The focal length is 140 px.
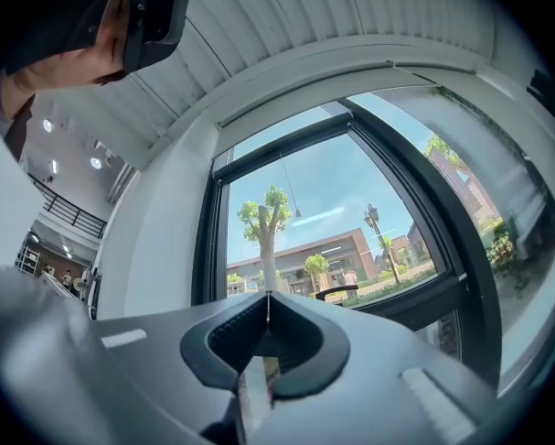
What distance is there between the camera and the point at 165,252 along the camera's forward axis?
408 millimetres

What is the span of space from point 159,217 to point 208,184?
388mm

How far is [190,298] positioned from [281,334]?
53.5cm

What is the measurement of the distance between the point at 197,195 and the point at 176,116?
1337mm

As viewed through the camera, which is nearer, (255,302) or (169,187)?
(255,302)

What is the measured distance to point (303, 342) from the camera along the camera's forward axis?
0.219 ft

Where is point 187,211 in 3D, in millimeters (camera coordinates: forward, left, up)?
(563, 411, 50)

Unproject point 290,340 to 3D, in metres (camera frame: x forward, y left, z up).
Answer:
(0.075, -0.009, -0.078)

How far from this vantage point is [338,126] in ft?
1.902

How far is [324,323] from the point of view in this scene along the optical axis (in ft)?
0.199

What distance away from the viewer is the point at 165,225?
0.434 m

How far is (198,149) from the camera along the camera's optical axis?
74.7 cm

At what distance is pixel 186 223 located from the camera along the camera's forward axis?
1.757 ft

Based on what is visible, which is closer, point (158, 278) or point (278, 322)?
point (278, 322)

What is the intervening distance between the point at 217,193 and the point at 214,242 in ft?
0.957

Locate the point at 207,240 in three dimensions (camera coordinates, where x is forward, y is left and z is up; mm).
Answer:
(576, 318, -80)

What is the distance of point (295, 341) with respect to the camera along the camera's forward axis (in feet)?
0.234

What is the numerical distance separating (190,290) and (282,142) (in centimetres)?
79.3

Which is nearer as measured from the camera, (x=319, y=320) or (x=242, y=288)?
(x=319, y=320)

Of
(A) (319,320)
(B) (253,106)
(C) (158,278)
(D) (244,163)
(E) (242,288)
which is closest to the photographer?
(A) (319,320)

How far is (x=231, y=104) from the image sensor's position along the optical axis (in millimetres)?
965

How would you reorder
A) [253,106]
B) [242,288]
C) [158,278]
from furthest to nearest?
[253,106] → [242,288] → [158,278]

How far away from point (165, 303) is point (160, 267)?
0.404 ft
